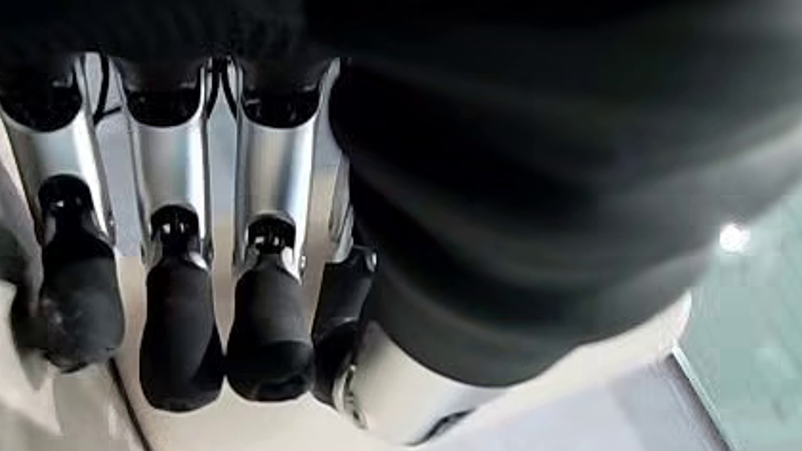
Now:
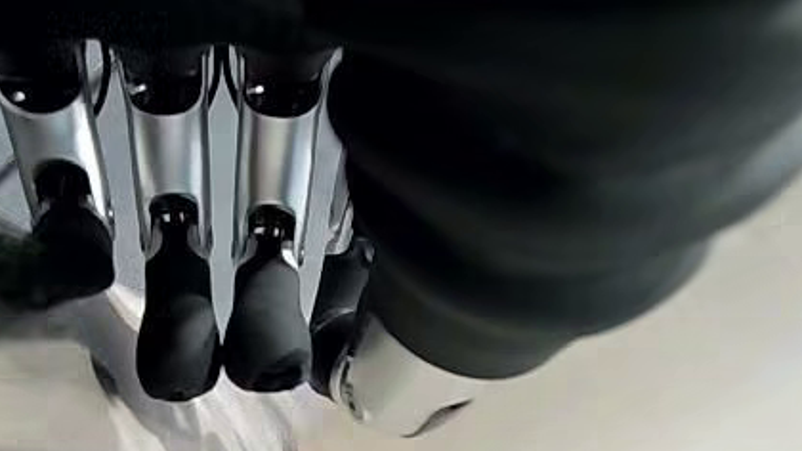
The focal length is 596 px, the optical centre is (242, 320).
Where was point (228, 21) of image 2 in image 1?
on the gripper
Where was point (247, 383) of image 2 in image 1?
on the gripper
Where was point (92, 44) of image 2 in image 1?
on the gripper
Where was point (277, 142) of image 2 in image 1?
moved
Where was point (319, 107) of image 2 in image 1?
on the gripper
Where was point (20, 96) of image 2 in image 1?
on the gripper
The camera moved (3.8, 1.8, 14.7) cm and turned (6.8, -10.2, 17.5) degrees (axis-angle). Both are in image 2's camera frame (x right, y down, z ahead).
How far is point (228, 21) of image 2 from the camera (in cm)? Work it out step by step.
Same point in image 1: it moves with the camera, so can't triangulate
Estimated depth: about 7.1 cm
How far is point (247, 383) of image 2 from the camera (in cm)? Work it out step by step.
Same point in image 1: it moves with the camera, so can't triangulate
Estimated depth: about 11.9 cm
